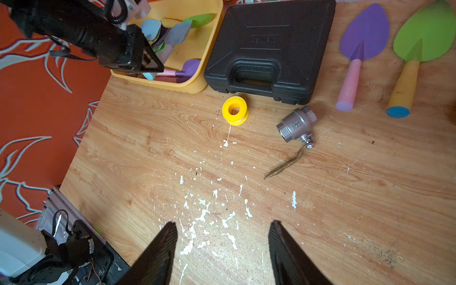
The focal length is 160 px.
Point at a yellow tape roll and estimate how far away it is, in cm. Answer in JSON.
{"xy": [235, 110], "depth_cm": 38.7}
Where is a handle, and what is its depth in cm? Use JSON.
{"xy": [347, 93], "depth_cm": 27.2}
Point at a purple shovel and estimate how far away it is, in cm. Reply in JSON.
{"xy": [364, 38], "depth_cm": 31.1}
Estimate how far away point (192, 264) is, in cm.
33.9
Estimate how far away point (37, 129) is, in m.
0.531
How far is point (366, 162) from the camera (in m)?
0.270
